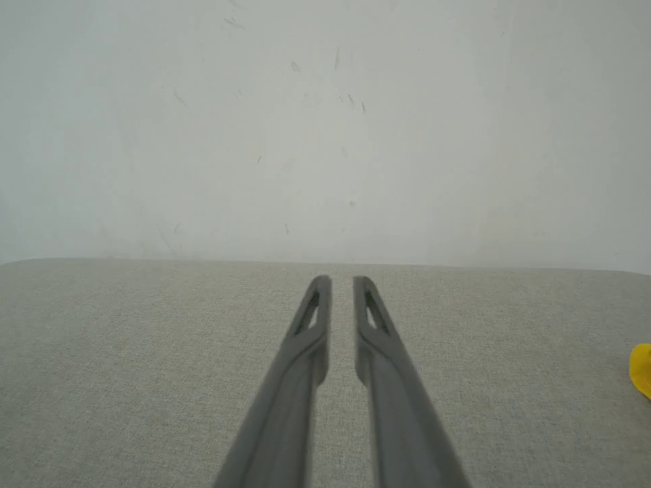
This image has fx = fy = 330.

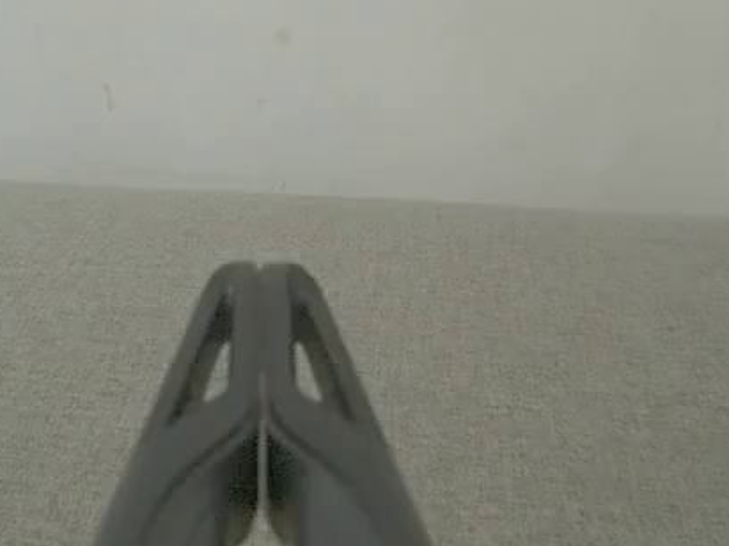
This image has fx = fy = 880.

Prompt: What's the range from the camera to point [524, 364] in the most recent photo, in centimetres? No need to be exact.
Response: 32cm

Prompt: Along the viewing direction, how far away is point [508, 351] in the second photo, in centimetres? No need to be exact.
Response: 33cm

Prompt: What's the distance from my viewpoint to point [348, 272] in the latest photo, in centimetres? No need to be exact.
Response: 37cm

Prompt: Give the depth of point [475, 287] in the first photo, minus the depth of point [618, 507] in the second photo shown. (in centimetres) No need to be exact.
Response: 9cm

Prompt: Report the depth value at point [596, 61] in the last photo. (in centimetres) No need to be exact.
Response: 54cm

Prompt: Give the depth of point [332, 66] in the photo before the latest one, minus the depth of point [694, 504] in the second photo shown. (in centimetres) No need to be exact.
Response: 20cm

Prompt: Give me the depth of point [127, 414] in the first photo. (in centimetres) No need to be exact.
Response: 25cm

